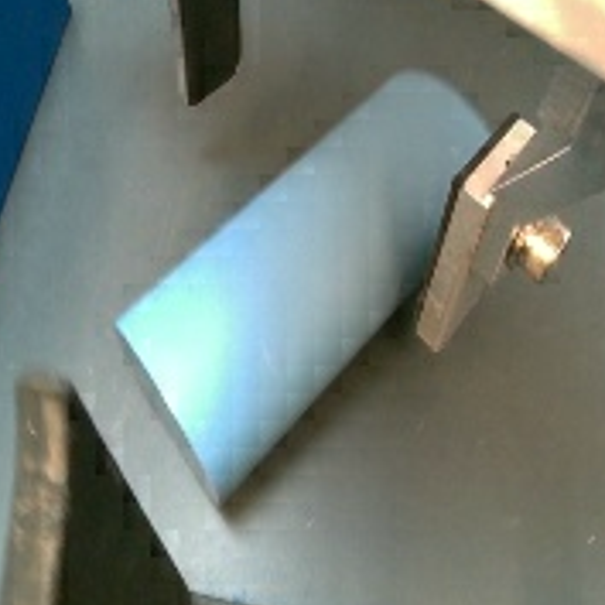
<question>depth from camera for pixel 589,309
(Unit: m)</question>
<answer>0.150 m.</answer>
<question>Pixel 449,473 — depth in m?</question>
<answer>0.130 m.</answer>
<question>What's the depth of pixel 70,76 in this frame in m?</question>
<answer>0.204 m.</answer>
<question>Distance between pixel 70,76 and pixel 511,415 please
(Unit: m)</question>
<answer>0.181 m.</answer>
<question>From the camera's point of view, is pixel 275,240 more than 0.08 m away? Reply YES or NO.</question>
<answer>YES.</answer>
<question>Which is nearer to us in this shot, pixel 131,264 or pixel 511,415?</question>
<answer>Pixel 511,415.</answer>
